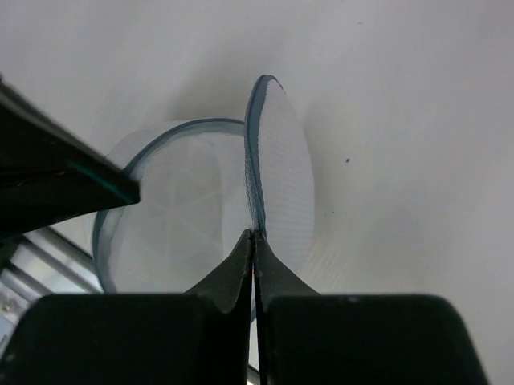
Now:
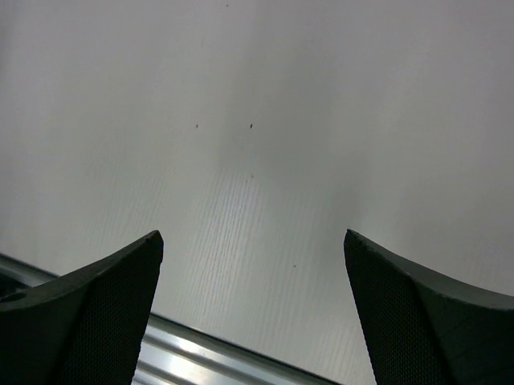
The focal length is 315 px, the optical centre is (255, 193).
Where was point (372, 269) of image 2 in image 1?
on the gripper
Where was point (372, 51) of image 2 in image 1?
[487, 132]
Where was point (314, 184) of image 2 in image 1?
[391, 243]
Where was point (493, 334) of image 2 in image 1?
on the gripper
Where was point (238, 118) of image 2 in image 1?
[334, 149]
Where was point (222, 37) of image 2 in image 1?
[341, 56]
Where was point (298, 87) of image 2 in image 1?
[405, 140]
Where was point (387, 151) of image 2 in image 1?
[471, 234]
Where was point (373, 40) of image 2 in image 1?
[491, 121]
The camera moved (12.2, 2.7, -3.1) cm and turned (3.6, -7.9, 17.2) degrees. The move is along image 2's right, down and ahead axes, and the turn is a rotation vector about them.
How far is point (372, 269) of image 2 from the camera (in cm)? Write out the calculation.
In image 1: it moves with the camera, so can't triangulate
Depth ≈ 11.3 cm
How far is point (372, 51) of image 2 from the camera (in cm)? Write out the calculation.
In image 1: (487, 132)
Lens distortion: small
Corrected for the turn = (487, 132) rotated by (-3.6, 7.9, -17.2) degrees = (526, 67)
Shift in x = 526 − 372 = 154 px
Pixels from centre = 526 − 255 = 271 px
Depth = (focal length × move right − pixels from centre × move ahead) / shift = (315 × 12.2 − 271 × (-3.1)) / 154 = (3843 − (-840.1)) / 154 = 4683.1 / 154 = 30.4 cm
